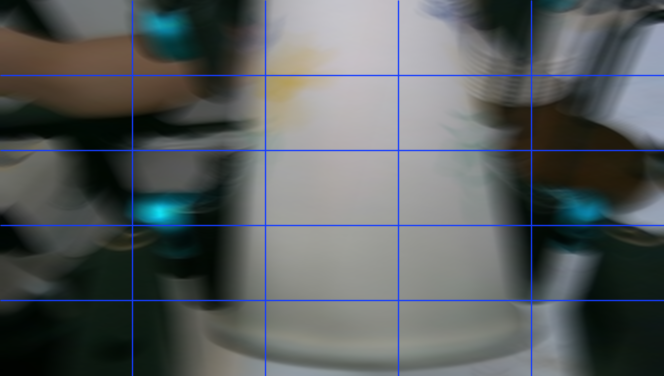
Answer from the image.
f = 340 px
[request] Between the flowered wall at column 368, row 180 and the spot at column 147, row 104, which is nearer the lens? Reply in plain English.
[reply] The flowered wall at column 368, row 180 is closer to the camera.
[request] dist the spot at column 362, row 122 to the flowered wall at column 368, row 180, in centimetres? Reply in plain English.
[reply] It's about 1.1 centimetres.
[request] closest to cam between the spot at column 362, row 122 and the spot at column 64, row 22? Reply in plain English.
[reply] The spot at column 362, row 122 sits closer.
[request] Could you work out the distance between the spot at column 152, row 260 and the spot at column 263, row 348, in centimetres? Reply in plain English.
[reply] roughly 2.6 centimetres
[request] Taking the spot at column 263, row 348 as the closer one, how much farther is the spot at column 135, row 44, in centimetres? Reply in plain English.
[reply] Around 26.6 centimetres deeper.
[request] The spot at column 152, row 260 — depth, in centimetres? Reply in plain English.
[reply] The camera is 6.3 centimetres from the spot at column 152, row 260.
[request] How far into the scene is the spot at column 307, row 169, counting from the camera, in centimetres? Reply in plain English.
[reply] Estimated at 6.2 centimetres.
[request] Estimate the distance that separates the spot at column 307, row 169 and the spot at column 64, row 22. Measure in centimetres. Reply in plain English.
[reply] It comes to 248.0 centimetres.
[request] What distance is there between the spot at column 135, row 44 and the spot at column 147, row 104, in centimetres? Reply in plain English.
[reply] That's roughly 5.9 centimetres.
